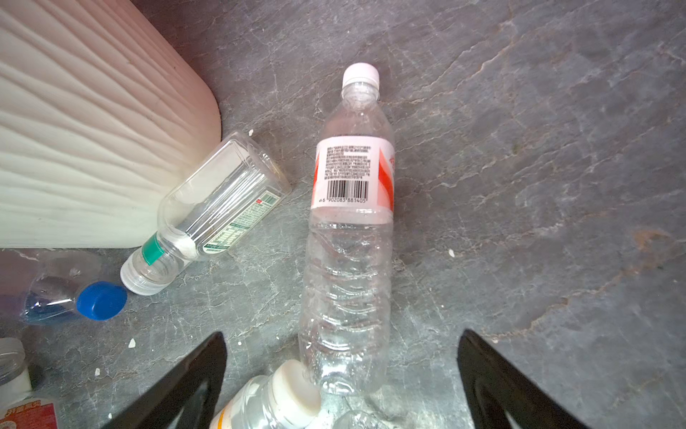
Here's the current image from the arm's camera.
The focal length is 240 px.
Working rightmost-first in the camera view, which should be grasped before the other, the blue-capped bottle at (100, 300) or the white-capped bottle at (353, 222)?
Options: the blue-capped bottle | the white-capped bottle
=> the white-capped bottle
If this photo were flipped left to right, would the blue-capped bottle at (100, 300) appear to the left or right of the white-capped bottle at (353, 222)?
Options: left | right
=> right
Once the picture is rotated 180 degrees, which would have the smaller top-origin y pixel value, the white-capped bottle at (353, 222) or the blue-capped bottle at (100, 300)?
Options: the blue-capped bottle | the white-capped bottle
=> the blue-capped bottle
